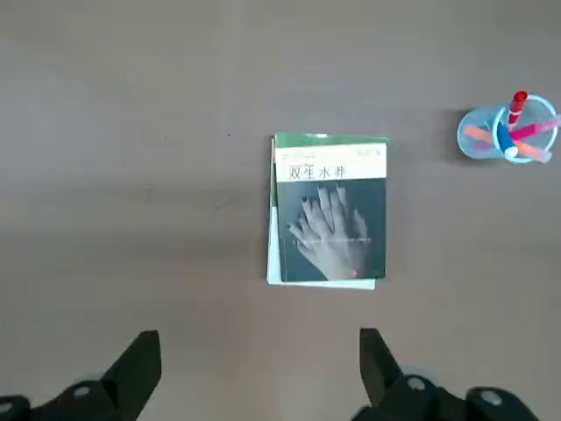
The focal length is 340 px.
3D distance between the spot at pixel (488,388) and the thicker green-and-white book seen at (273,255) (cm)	45.6
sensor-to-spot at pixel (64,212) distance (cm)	56.4
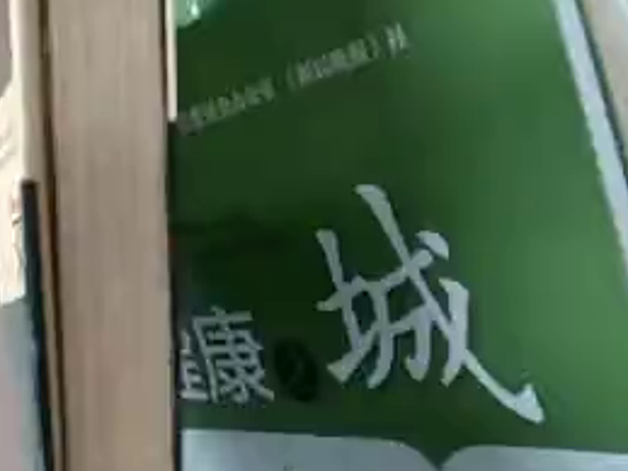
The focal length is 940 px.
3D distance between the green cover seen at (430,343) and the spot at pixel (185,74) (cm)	8.2
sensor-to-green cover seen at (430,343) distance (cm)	18.6
